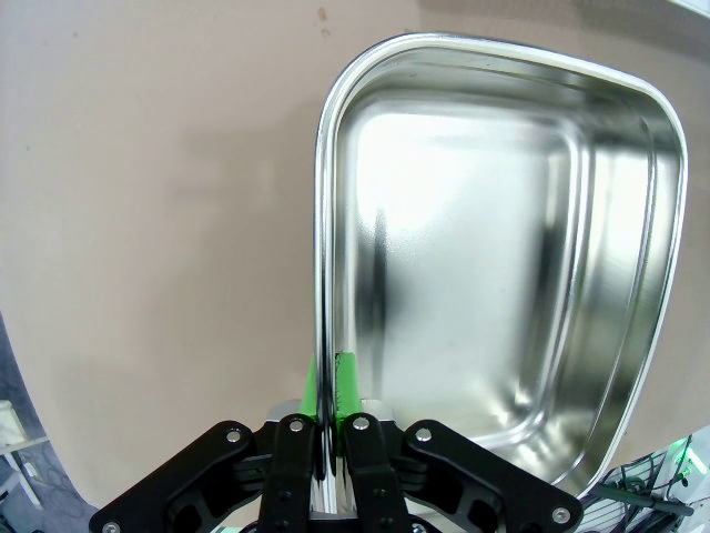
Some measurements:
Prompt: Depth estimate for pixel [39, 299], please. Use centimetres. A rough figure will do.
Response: ~27 centimetres.

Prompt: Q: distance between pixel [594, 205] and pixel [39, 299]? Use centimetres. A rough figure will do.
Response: ~43 centimetres.

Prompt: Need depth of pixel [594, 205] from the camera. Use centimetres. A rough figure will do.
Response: ~22 centimetres.

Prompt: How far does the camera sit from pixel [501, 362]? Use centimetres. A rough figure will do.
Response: ~28 centimetres.

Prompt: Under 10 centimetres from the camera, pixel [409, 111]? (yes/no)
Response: No.

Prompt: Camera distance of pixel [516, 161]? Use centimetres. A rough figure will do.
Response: ~23 centimetres.

